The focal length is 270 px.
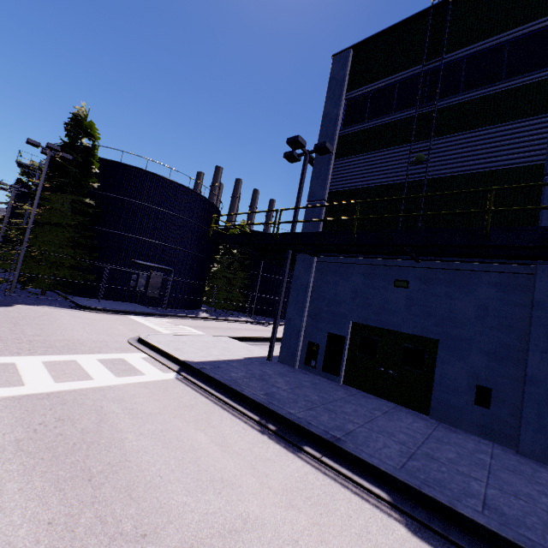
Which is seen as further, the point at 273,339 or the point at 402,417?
the point at 273,339

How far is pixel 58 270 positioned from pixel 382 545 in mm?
23329

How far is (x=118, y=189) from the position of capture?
24281mm

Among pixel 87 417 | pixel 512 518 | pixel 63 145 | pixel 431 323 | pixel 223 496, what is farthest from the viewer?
pixel 63 145

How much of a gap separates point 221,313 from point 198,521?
95.2ft

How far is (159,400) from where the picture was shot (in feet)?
22.3

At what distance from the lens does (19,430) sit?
4664 millimetres

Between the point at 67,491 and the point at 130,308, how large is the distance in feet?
61.9

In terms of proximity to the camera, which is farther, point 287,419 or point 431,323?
point 431,323

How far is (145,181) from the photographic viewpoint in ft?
82.4

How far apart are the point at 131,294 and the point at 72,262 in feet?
18.8

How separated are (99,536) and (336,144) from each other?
13.9 meters

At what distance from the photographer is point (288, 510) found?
3992 millimetres

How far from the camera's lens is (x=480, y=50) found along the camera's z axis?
948 cm

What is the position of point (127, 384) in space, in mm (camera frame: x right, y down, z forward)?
(-3942, 2977, 7355)

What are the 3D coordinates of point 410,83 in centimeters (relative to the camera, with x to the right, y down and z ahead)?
(547, -763, 1098)

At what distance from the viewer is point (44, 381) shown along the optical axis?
262 inches

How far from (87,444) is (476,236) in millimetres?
8541

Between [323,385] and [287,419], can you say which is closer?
[287,419]

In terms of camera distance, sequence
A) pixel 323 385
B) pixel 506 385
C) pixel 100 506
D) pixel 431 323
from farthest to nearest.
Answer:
1. pixel 323 385
2. pixel 431 323
3. pixel 506 385
4. pixel 100 506

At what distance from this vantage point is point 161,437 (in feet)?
17.1

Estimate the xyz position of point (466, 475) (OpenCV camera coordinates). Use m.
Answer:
(3.79, 3.97, 5.40)

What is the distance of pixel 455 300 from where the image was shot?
854cm
